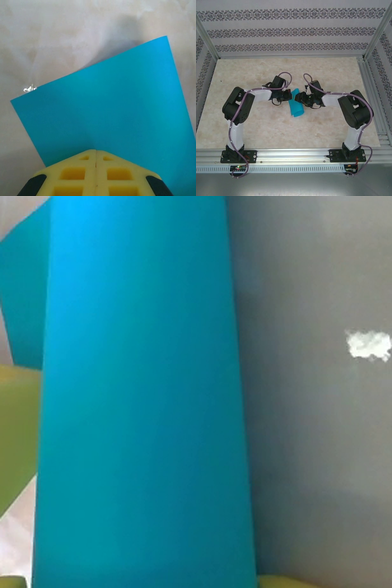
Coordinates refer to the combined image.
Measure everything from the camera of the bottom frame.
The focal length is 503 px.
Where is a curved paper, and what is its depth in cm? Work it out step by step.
Location: (138, 418)
Edge pixels: (42, 404), (242, 404)
Size in the image = 242 - 42 = 200 px
Actual size ~ 3.0 cm
Depth = focal length * actual size / size in the image = 503 * 3.0 / 200 = 7.5 cm
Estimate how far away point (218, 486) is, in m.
0.072
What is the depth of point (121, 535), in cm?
6.8
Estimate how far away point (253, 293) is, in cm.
8.5
